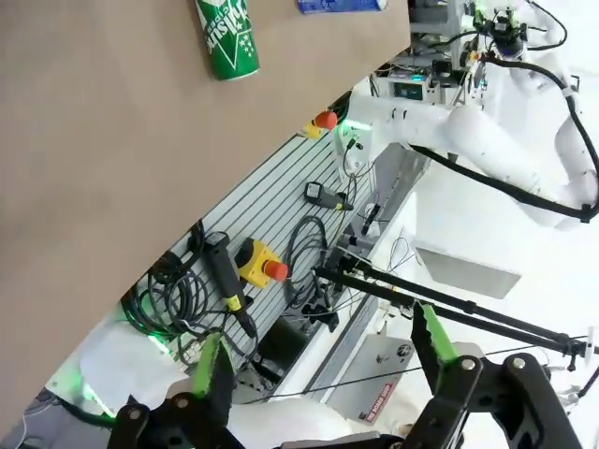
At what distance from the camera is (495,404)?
0.084m
